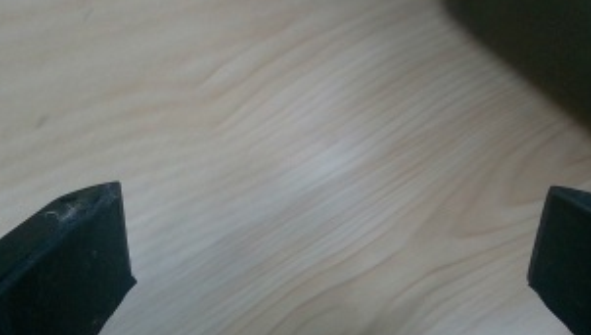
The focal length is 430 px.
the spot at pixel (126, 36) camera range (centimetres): 20.9
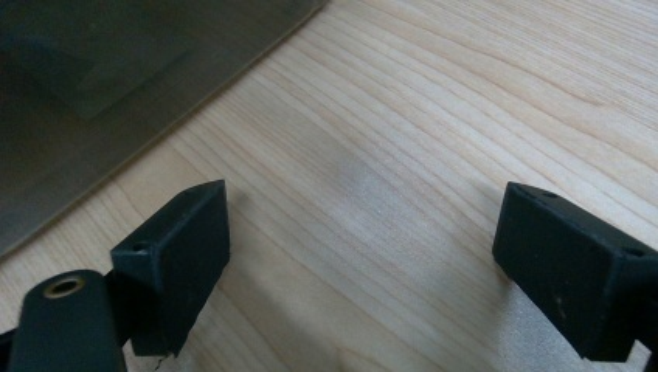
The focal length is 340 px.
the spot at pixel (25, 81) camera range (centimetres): 13.3
